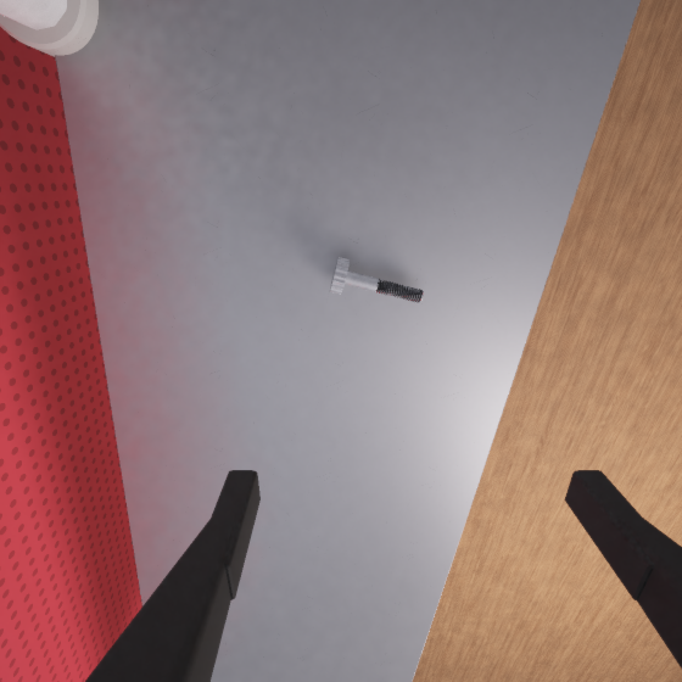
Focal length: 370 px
> Which is nearest the camera out of point [436, 383] and the bolt at [370, 283]?
The bolt at [370, 283]
> How far off is point [168, 46] from whoever took this picture? Roughly is fine. Write numbers in words.
Three hundred thirty-six millimetres
> At what distance from the camera does point [391, 155] appear? Roughly is fine. Write numbers in words.
Three hundred seventy-one millimetres
> Report the point-to-point distance between point [168, 46] and the bolt at [370, 283]. Roughly is fine. Write numbers in words.
Two hundred eighty-three millimetres
> What's farther from the viewpoint: point [339, 506] or point [290, 76]?
Point [339, 506]
> Given point [205, 340] and point [465, 4], return the one closer to the camera.
Point [465, 4]
